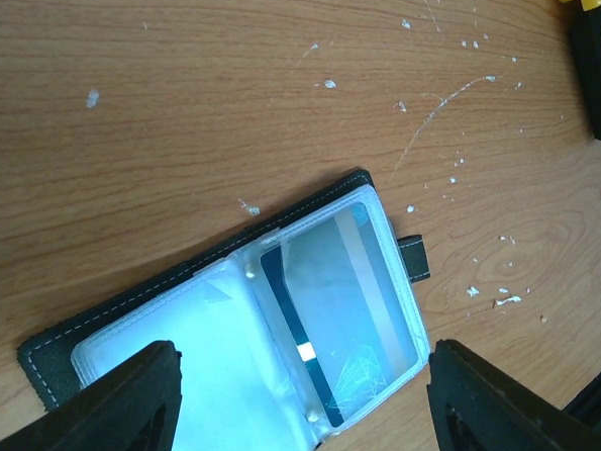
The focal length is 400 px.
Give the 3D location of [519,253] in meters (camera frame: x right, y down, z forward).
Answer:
(0.154, 0.019, 0.277)

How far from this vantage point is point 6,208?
11.9cm

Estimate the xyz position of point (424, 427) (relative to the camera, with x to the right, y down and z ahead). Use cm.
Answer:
(7.0, 11.4, 22.3)

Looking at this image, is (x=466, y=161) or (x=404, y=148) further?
(x=466, y=161)

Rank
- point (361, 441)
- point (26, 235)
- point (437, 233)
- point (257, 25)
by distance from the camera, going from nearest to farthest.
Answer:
point (26, 235), point (257, 25), point (361, 441), point (437, 233)

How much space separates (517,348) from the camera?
0.904ft

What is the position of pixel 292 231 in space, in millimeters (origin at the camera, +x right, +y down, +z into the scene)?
(-3, 2, 159)

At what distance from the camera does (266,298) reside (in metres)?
0.156

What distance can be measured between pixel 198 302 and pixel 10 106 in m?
0.086

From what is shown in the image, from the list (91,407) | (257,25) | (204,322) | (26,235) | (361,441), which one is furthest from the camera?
(361,441)

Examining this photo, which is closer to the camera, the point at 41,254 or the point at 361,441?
the point at 41,254

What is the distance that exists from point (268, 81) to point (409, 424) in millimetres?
191

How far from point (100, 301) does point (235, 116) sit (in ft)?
0.283

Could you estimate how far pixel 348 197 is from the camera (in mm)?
170

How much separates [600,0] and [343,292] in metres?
0.290

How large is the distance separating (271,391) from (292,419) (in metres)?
0.017

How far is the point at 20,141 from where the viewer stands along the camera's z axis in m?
0.121

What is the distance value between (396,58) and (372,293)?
12.7 cm

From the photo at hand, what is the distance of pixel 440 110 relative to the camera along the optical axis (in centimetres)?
23.1

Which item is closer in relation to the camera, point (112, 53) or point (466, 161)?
point (112, 53)

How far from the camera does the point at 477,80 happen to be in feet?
0.821

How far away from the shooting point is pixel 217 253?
15.4 cm

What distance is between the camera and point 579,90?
327mm
